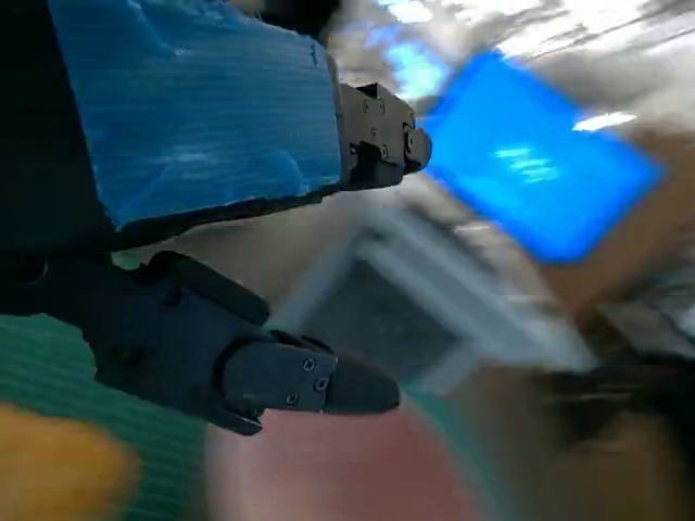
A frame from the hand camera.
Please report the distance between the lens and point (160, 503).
25.9 cm
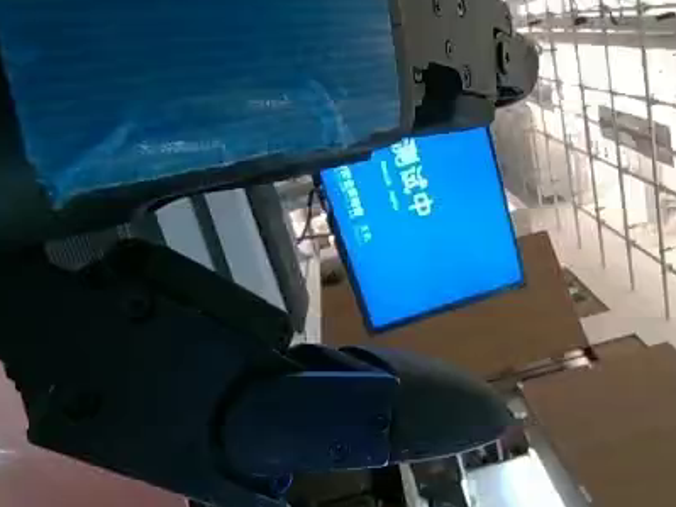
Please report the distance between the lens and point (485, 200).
126.9 cm
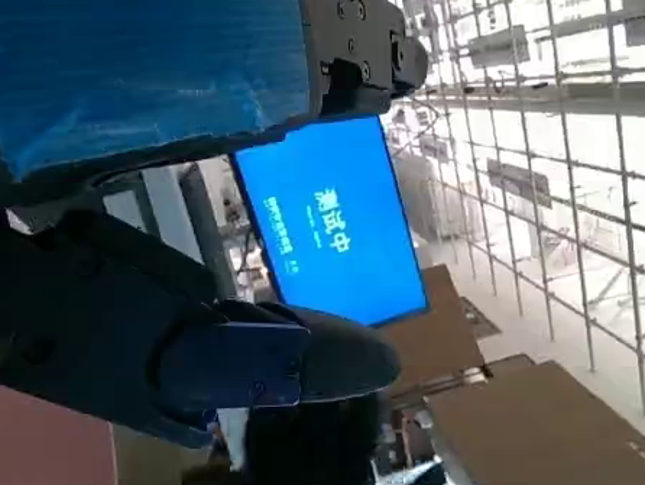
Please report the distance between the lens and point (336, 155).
126.1 cm
